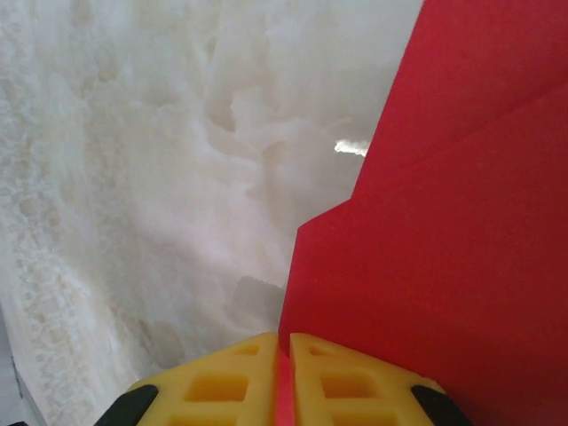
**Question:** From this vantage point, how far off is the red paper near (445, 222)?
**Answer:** approx. 6.0 cm

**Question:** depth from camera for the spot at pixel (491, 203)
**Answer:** approx. 5.5 cm

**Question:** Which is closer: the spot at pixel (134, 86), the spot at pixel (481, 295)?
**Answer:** the spot at pixel (481, 295)

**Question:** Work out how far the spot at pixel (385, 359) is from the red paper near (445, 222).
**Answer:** approx. 3.3 cm

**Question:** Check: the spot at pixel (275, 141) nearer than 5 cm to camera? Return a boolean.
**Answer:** false

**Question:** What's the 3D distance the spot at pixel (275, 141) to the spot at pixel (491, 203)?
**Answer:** approx. 4.9 cm

